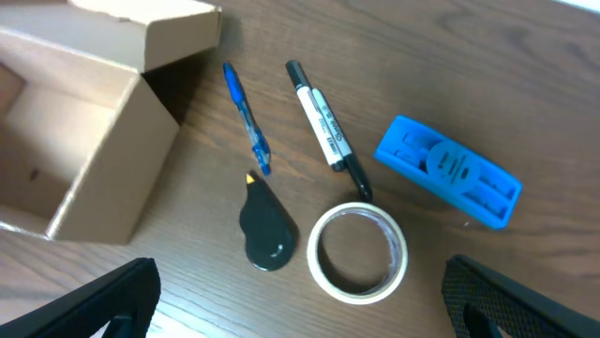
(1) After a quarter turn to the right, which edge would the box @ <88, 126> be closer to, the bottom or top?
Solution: top
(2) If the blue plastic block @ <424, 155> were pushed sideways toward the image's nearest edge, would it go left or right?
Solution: right
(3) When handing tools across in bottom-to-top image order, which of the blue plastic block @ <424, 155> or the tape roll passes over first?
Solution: the tape roll
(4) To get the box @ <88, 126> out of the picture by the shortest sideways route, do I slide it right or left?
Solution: left
